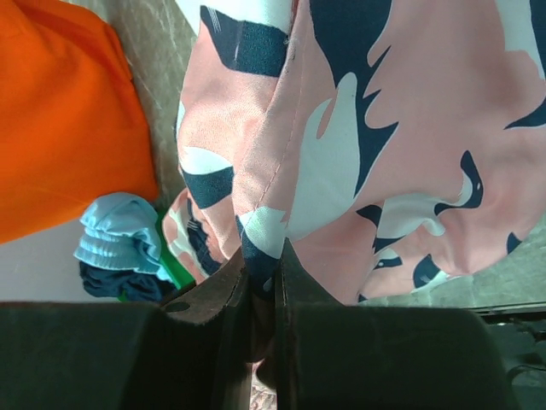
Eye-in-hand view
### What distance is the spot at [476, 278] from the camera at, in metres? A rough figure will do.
About 0.27 metres.

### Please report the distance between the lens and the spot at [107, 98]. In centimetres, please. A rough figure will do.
Roughly 40 centimetres from the viewpoint.

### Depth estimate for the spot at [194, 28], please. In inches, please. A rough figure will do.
Maybe 12 inches.

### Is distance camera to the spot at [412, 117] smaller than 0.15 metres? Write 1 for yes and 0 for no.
0

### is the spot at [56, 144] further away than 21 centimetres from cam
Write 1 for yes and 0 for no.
1

